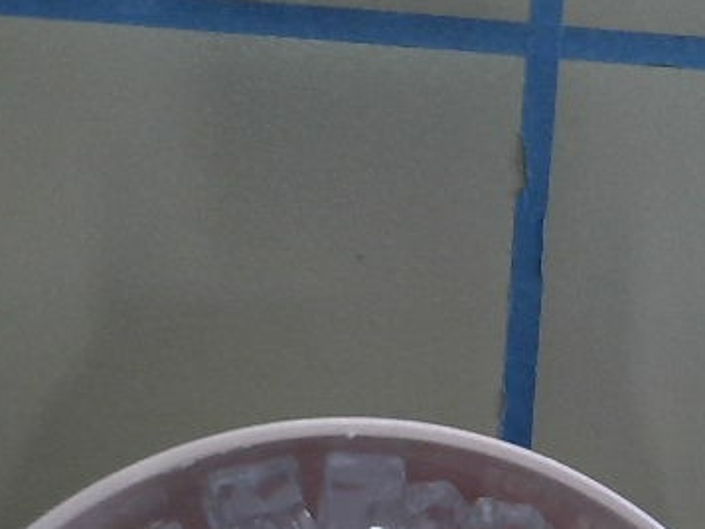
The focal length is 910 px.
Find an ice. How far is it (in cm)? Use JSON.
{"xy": [362, 484], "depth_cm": 21.7}
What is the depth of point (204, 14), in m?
0.271
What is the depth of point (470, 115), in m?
0.277
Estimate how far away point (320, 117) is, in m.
0.275
